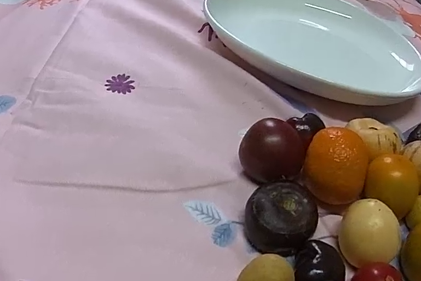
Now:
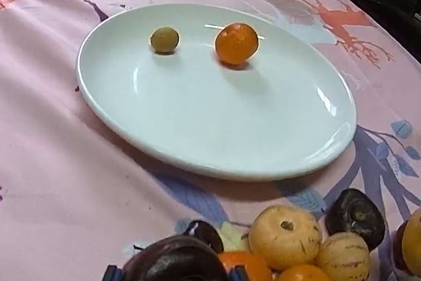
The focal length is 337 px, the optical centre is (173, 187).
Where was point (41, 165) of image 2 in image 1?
[170, 72]
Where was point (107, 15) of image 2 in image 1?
out of view
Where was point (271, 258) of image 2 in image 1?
[363, 144]
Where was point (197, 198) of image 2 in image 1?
[301, 109]
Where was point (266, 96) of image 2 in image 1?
[355, 58]
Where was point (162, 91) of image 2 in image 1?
[271, 40]
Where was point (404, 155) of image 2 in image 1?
out of view
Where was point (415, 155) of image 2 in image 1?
out of view
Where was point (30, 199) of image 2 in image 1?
[160, 90]
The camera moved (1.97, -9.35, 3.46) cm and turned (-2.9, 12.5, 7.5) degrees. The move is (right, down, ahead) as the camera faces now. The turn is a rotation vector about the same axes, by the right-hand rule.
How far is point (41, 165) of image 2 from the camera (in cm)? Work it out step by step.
Same point in image 1: (170, 72)
Lens distortion: too large to triangulate
Depth ≈ 23.3 cm
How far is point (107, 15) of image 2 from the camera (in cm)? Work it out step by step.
Same point in image 1: out of view, so can't triangulate
Depth ≈ 37.2 cm
